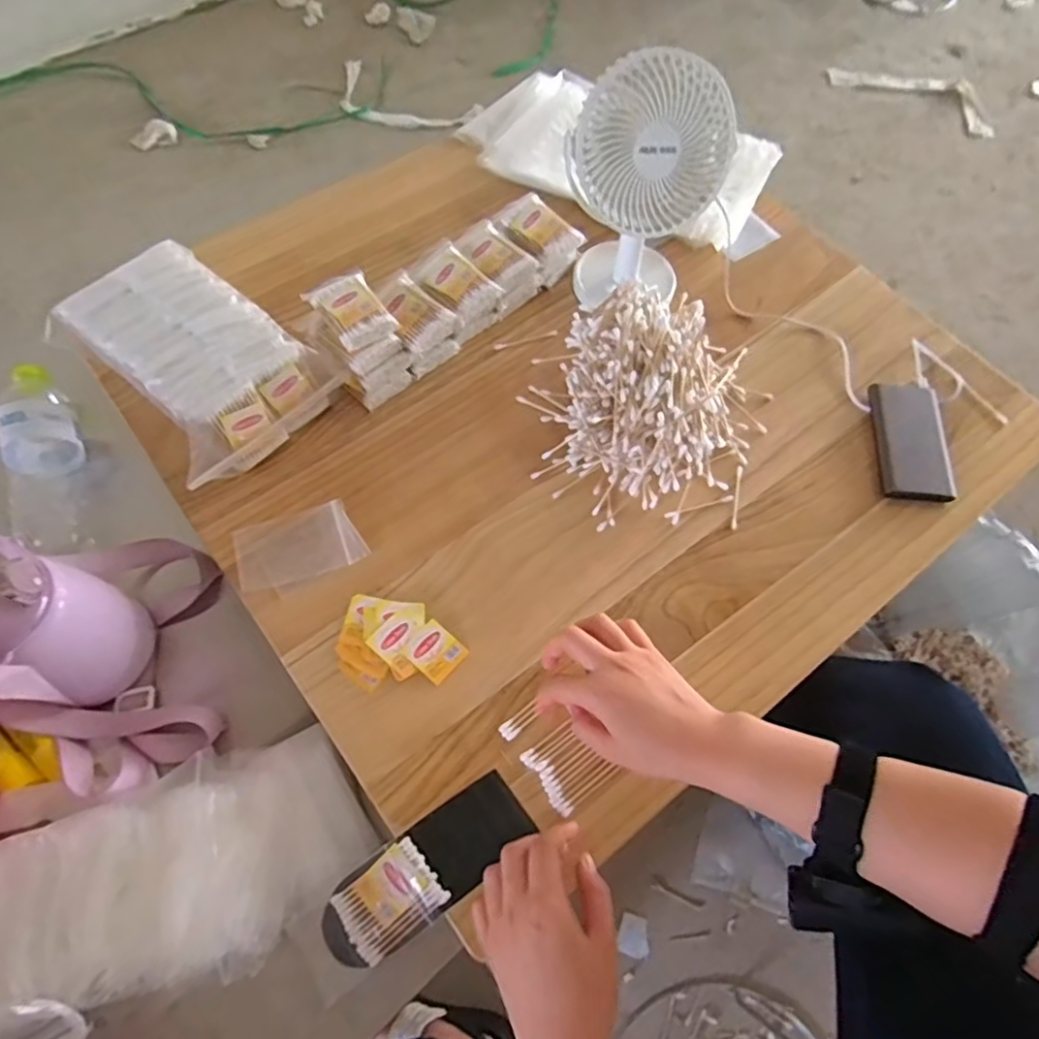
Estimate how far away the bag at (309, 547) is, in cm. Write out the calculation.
Edge pixels: (236, 569), (358, 530)
Actual size ≈ 11.3 cm
Size in the image = √((358 − 236)² + (569 − 530)²) = 128 px
Focal length ≈ 630 px
Depth = focal length × actual size / size in the image = 630 × 11.3 / 128 = 55.6 cm
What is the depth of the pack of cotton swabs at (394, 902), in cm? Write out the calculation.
Edge pixels: (329, 949), (431, 867)
Actual size ≈ 9.5 cm
Size in the image = √((431 − 329)² + (949 − 867)²) = 131 px
Depth = focal length × actual size / size in the image = 630 × 9.5 / 131 = 45.7 cm
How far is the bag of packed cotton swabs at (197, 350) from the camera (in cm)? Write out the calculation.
Edge pixels: (130, 259), (280, 447)
Actual size ≈ 22.5 cm
Size in the image = √((280 − 130)² + (447 − 259)²) = 241 px
Depth = focal length × actual size / size in the image = 630 × 22.5 / 241 = 58.8 cm
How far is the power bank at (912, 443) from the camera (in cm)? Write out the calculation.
Edge pixels: (903, 384), (920, 501)
Actual size ≈ 12.0 cm
Size in the image = √((920 − 903)² + (501 − 384)²) = 118 px
Depth = focal length × actual size / size in the image = 630 × 12.0 / 118 = 64.1 cm
